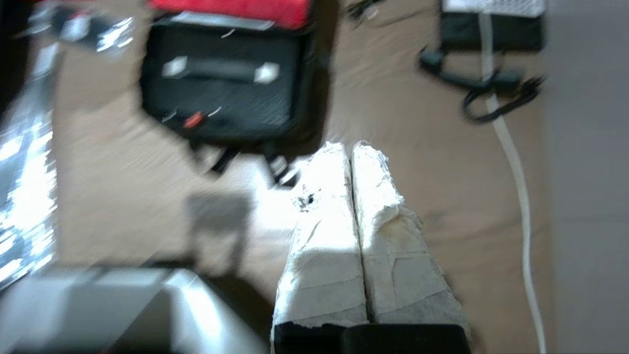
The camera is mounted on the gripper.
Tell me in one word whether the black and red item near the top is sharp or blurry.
Blurry
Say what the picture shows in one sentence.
It shows a gripper with white wrapped fingers above a brown surface where a black and red bag-like item, clear plastic and a white cable can be seen.
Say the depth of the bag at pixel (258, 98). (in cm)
63.5 centimetres.
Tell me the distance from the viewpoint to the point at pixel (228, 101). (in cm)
63.8 centimetres.
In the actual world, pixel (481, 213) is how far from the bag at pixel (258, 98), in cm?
50.3 centimetres.
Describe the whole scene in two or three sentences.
Two white, wrapped gripper fingers reach in from the bottom over a brown surface. A black and red bag-like item with a handle lies near the top, with shiny clear plastic along the left side. On the right, a white cable runs down past some dark objects, next to a plain grey area at the edge.
